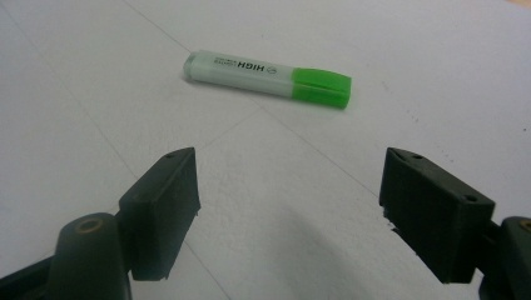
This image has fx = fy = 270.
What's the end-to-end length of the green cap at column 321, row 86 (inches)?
1.5 in
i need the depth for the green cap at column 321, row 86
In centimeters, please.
18.7 cm
